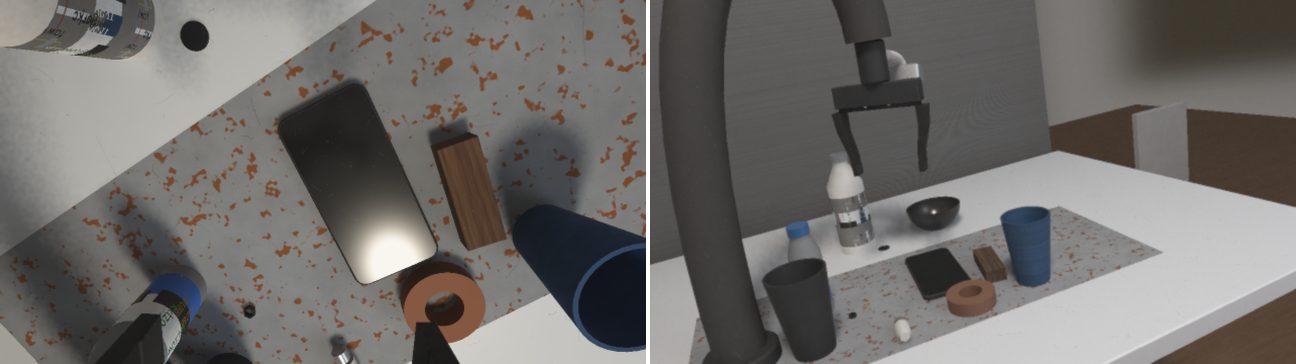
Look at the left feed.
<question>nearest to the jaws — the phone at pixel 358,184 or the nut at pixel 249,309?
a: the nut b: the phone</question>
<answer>b</answer>
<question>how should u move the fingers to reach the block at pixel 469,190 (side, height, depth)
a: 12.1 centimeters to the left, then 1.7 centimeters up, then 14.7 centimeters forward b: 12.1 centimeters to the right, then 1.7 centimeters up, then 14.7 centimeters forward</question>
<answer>b</answer>
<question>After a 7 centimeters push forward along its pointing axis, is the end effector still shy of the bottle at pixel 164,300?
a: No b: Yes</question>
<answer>b</answer>
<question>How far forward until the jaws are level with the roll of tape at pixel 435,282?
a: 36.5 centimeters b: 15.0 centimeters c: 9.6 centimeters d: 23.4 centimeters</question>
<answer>b</answer>
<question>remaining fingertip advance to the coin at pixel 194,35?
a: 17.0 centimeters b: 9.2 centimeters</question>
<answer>a</answer>
